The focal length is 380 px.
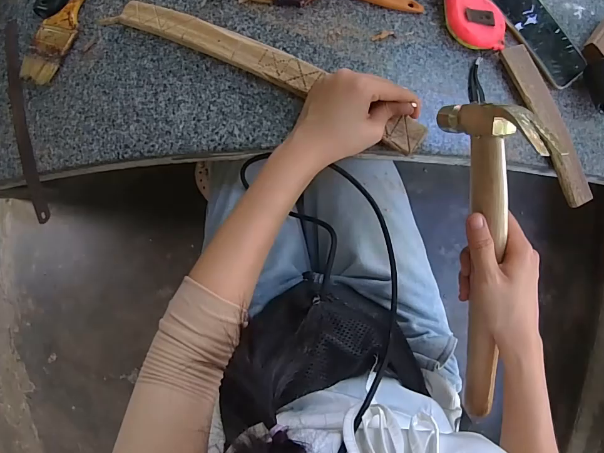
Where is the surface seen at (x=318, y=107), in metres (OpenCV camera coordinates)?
(0.012, -0.101, 0.316)

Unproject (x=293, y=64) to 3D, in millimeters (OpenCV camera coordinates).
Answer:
(-12, -159, 352)

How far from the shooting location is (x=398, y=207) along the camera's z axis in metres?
0.45

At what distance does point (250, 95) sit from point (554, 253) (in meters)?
1.04

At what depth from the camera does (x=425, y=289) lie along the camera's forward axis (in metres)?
0.42

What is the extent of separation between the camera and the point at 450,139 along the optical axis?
1.225 feet

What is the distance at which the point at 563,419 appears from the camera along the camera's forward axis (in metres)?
1.03

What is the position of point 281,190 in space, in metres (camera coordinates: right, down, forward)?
(-0.017, -0.029, 0.308)

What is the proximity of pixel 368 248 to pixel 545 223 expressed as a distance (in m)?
0.84

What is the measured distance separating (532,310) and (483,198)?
0.10 metres

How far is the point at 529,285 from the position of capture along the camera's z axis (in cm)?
27.2

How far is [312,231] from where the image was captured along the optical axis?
512 millimetres

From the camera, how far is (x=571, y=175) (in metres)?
0.35

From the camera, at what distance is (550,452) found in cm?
26.0

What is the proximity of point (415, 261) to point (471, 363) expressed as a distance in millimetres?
141

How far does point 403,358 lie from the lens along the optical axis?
33.8cm
